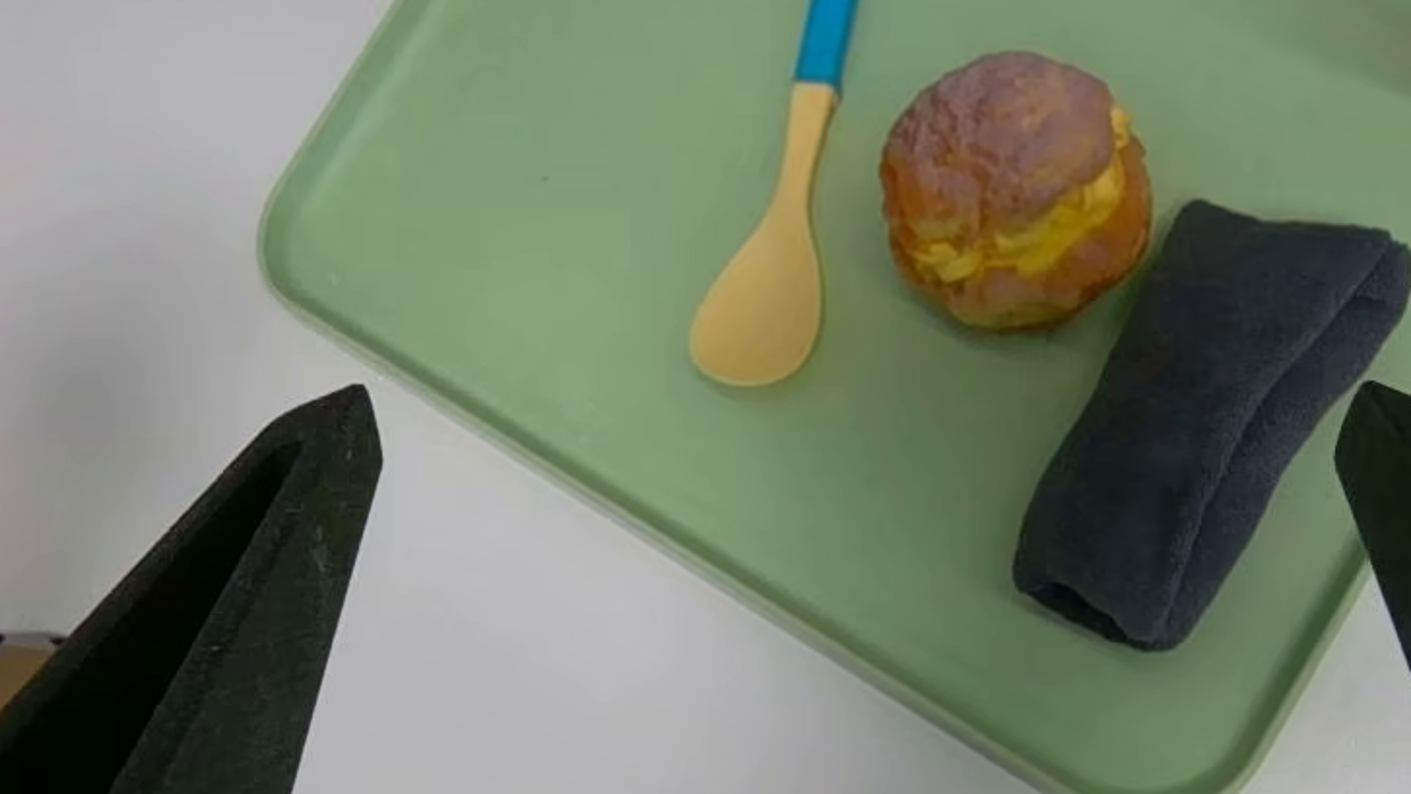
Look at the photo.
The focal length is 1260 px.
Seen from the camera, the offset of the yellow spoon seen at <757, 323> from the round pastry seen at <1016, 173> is 6.8 centimetres left, 3.2 centimetres down and 6.7 centimetres forward.
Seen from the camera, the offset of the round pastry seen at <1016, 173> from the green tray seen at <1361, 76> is 11.1 centimetres left, 3.8 centimetres down and 3.6 centimetres back.
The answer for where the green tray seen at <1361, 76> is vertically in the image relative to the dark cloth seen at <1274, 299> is up.
